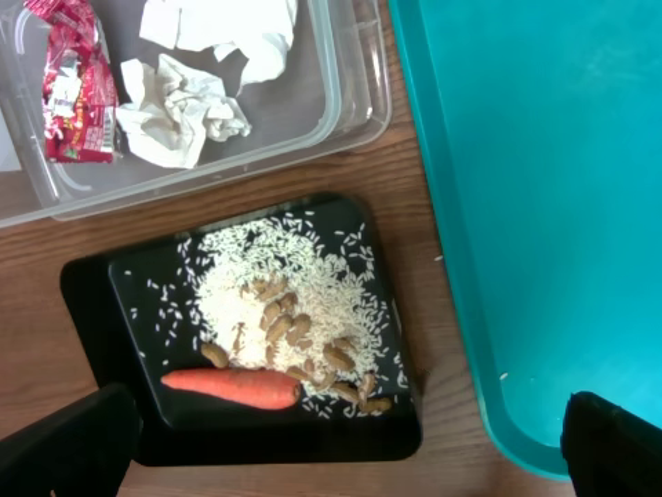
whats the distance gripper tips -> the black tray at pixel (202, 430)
0.359 metres

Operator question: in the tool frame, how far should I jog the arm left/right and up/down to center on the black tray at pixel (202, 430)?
Left 0.135 metres and down 0.251 metres

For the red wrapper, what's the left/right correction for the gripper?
Left 0.199 metres

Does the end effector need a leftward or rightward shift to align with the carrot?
Left

